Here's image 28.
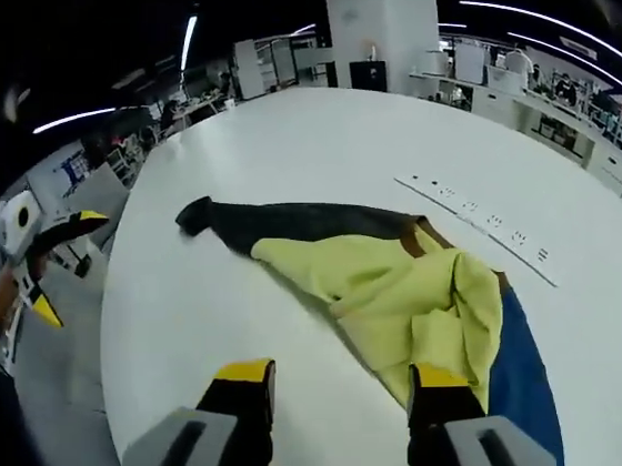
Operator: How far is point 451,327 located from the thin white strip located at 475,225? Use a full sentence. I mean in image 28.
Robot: Going straight from point 451,327 to the thin white strip located at 475,225 covers 17.6 centimeters.
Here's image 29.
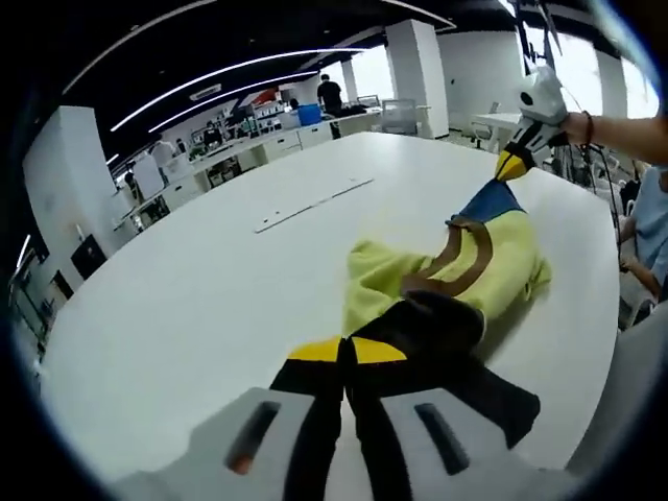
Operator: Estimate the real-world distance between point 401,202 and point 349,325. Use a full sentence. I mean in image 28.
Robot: Measured in 3D, the distance from point 401,202 to point 349,325 is 20.3 centimeters.
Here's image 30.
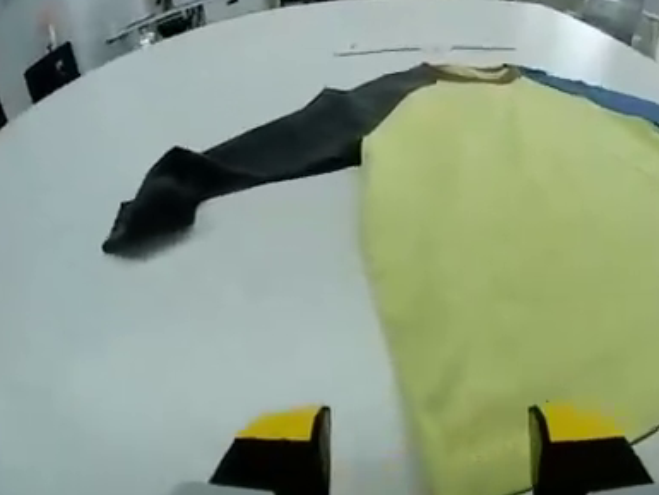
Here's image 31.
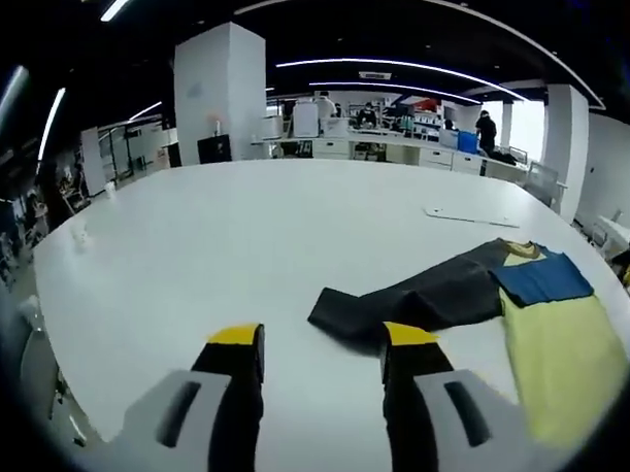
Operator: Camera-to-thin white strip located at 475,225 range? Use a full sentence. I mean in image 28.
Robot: The photo places the thin white strip located at 475,225 at a depth of 25.0 centimeters.
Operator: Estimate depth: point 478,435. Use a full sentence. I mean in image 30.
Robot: The distance from the camera to point 478,435 is 13.5 centimeters.
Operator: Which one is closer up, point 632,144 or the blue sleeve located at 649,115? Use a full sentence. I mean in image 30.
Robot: The nearer to the camera, of point 632,144 and the blue sleeve located at 649,115, is point 632,144.
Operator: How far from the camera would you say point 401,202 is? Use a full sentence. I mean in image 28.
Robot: Point 401,202 appears at a camera distance of 30.9 centimeters.
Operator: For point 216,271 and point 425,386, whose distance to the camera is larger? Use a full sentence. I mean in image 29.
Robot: For point 216,271 versus point 425,386, the deeper object is point 216,271.
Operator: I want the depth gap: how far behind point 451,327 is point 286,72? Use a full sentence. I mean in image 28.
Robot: Depth-wise, point 286,72 exceeds point 451,327 by 469.5 centimeters.
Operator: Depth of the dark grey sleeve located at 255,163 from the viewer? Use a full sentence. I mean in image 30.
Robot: In camera coordinates, the dark grey sleeve located at 255,163 has a depth of 29.2 centimeters.
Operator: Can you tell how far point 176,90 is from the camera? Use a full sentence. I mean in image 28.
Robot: The camera depth at point 176,90 is 419.8 centimeters.
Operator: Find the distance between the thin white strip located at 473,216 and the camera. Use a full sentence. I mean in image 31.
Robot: By my estimate, the thin white strip located at 473,216 is 44.8 centimeters from the camera.
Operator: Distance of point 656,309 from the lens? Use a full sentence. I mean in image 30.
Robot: Relative to the camera, point 656,309 sits at a depth of 15.1 centimeters.
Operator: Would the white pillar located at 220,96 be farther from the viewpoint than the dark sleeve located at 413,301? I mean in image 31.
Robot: yep
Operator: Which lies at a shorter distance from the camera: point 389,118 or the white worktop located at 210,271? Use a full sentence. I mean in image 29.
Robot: Between point 389,118 and the white worktop located at 210,271, the lens is nearest to the white worktop located at 210,271.
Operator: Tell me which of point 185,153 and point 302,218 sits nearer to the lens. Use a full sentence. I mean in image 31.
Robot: When point 185,153 and point 302,218 are compared by distance to the camera, the closer is point 302,218.
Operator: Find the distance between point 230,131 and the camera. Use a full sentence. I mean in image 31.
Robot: Point 230,131 has a depth from the camera of 219.7 centimeters.
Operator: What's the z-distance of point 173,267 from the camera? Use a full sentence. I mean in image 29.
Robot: The photo places point 173,267 at a depth of 40.3 centimeters.
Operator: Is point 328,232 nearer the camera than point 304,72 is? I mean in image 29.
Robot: yep
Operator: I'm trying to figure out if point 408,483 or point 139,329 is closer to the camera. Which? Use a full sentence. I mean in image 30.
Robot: Between point 139,329 and point 408,483, the nearer to the camera turns out to be point 408,483.
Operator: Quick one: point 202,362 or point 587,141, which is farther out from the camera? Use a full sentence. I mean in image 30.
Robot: Measured from the camera, the farther of point 587,141 and point 202,362 is point 587,141.
